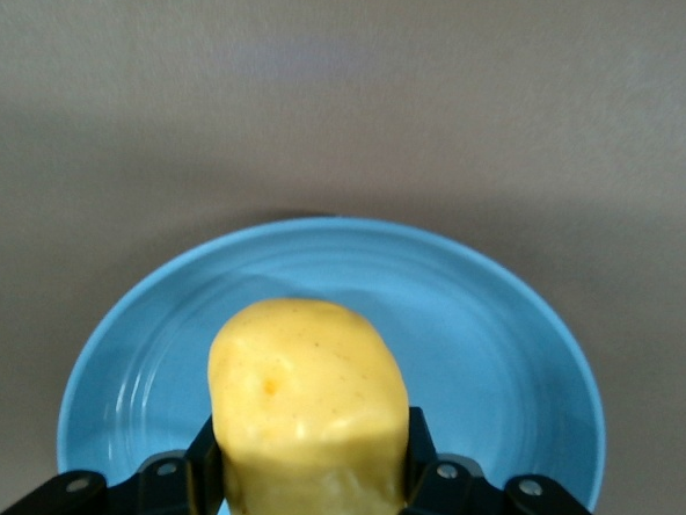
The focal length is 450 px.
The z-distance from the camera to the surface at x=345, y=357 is 128 millimetres.
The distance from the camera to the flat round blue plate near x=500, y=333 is 162 millimetres.
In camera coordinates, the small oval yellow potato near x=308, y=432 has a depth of 119 millimetres.
